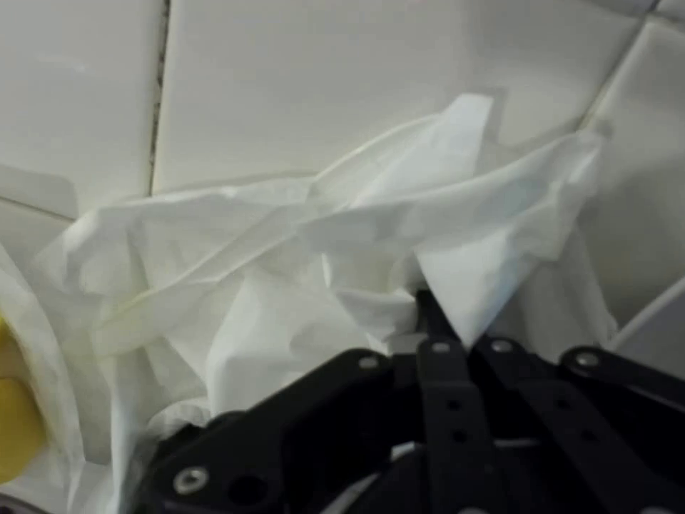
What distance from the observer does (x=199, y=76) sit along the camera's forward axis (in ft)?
0.462

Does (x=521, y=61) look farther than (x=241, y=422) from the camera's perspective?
Yes

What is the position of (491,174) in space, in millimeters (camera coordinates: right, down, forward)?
(40, -22, 142)

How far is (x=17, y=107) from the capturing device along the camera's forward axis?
15.2 centimetres

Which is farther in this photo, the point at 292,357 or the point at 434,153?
the point at 292,357

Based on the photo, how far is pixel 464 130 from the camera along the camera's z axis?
13.8 cm

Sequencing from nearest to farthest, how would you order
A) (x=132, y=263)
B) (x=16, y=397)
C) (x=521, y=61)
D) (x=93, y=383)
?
(x=521, y=61) < (x=132, y=263) < (x=93, y=383) < (x=16, y=397)

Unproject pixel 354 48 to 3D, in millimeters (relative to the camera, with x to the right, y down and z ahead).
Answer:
(3, -52, 132)

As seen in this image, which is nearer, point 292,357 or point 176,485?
point 176,485

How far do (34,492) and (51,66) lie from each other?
0.242 meters

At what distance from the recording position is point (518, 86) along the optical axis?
13.3cm

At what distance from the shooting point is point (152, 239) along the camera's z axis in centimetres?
16.8

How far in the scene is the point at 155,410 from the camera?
0.209 metres

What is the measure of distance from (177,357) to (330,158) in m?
0.100

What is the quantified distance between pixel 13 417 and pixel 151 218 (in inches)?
4.88

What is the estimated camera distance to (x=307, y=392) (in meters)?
0.108

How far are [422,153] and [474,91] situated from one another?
0.81 inches

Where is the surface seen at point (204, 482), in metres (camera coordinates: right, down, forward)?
(-0.022, 0.037, 0.085)

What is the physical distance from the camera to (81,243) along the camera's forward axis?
172mm

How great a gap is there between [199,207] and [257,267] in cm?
2.6

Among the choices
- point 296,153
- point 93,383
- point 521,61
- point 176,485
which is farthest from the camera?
point 93,383

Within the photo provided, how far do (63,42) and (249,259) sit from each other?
7.7 cm

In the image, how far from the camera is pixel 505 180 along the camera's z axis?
5.61 inches
